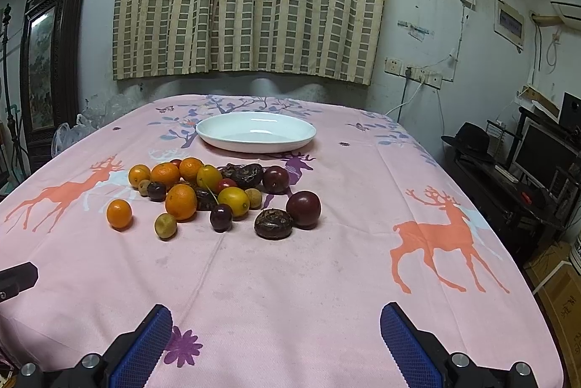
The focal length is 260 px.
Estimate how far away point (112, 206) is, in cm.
27.0
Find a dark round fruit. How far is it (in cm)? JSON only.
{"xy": [302, 205], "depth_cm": 29.4}
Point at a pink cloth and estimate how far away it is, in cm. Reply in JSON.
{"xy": [277, 373], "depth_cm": 15.8}
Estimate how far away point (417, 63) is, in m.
1.01
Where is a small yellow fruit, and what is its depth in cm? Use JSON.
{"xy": [234, 198], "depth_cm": 29.9}
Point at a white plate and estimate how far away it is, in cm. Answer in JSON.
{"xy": [237, 131], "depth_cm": 56.9}
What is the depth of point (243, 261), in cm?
25.5
